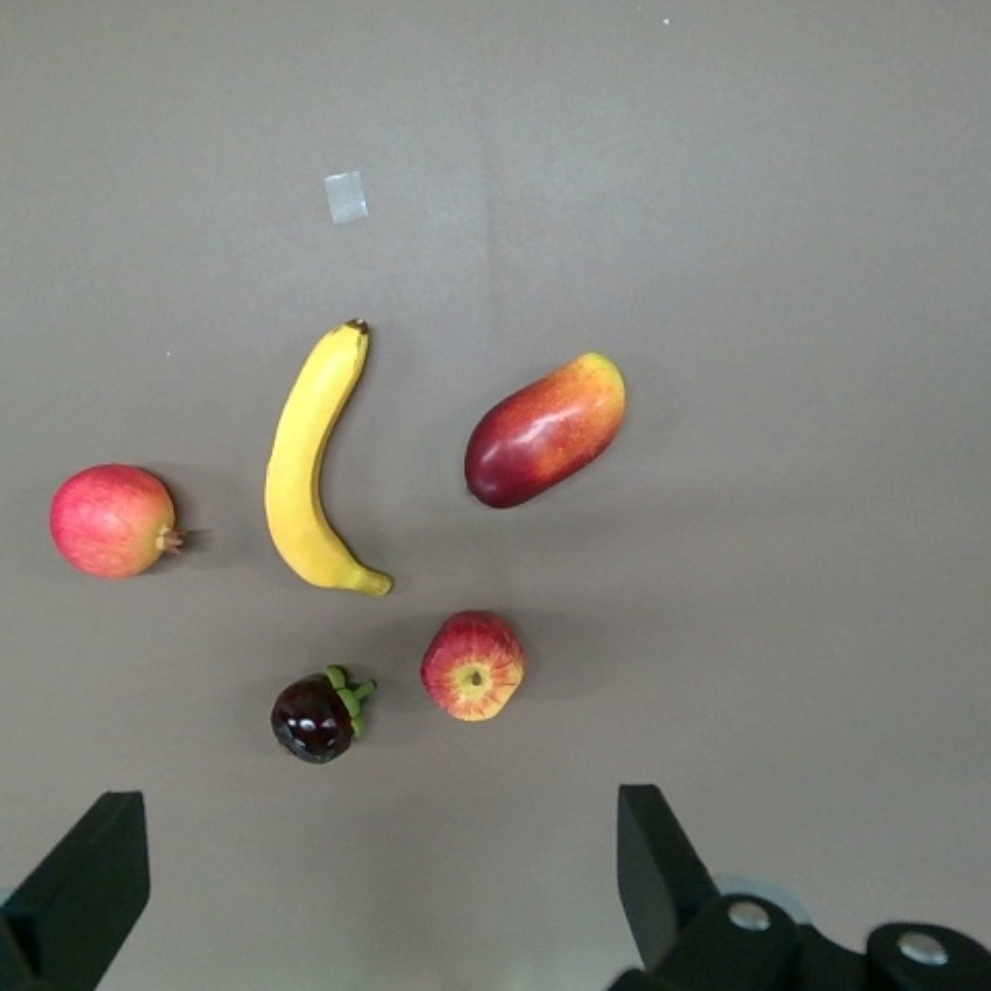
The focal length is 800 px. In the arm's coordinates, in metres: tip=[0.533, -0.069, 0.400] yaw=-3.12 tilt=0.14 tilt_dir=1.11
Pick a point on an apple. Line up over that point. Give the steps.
Apple: pixel (473, 665)
Going straight down, the gripper lands at: (461, 468)
Error right in the picture: about 0.008 m
Error up in the picture: about -0.122 m
Picture right, in the arm's axes = (cos(yaw), sin(yaw)) = (cos(-3.12), sin(-3.12)) = (-1.000, -0.022)
Picture up, in the arm's axes = (-sin(yaw), cos(yaw)) = (0.022, -1.000)
Move = error right * picture right + error up * picture up = 0.008 * (-1.000, -0.022) + (-0.122) * (0.022, -1.000) = (-0.011, 0.122) m
Target = tip + move = (0.533, -0.069) + (-0.011, 0.122) = (0.522, 0.053) m
Length of the move = sqrt((-0.011)^2 + 0.122^2) = 0.122 m
Lined up to begin with (within 0.02 m)? 0.122 >= 0.02, so no
